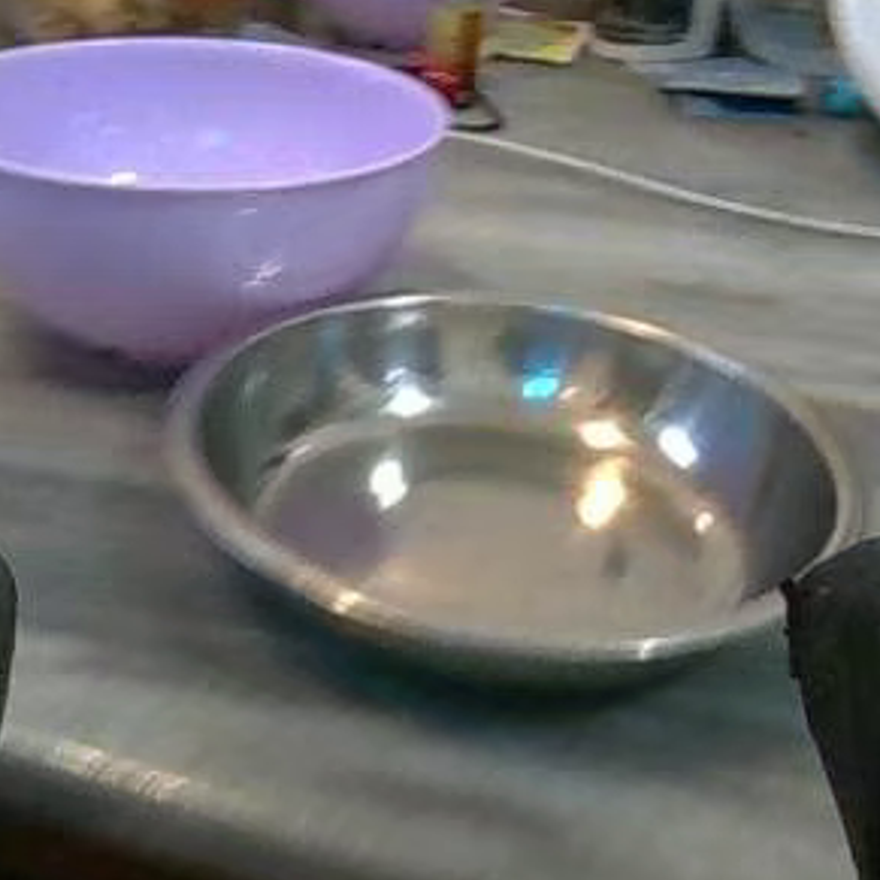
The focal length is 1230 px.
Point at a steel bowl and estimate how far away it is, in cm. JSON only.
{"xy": [515, 479], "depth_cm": 26.6}
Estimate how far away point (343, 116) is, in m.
0.357
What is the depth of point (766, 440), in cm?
24.6
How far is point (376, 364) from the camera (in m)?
0.282
